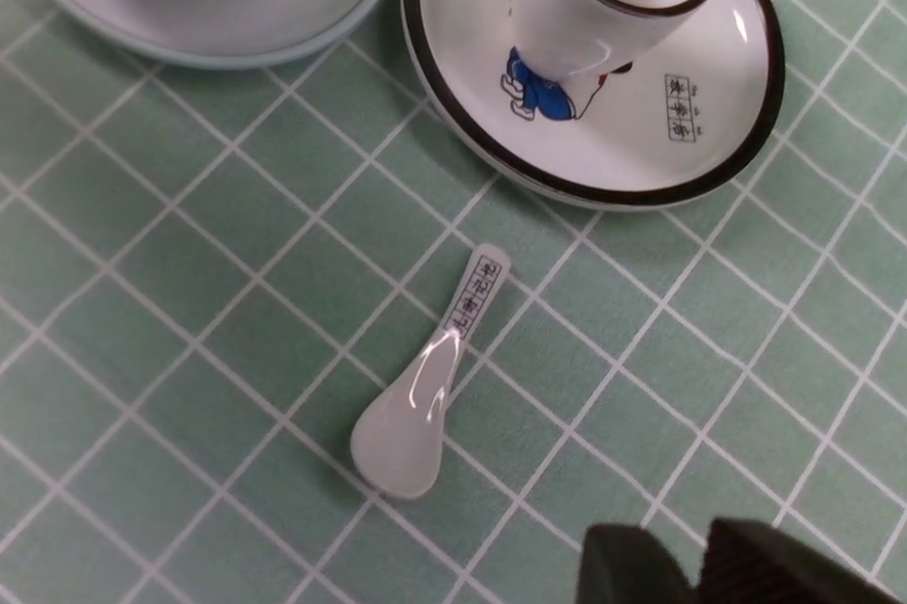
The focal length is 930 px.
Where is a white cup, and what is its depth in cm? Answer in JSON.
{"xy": [597, 12], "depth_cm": 37.4}
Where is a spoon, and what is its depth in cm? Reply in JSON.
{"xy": [397, 433], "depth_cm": 36.9}
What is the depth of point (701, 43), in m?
0.468
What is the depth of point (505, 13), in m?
0.450
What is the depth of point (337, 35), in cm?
41.3
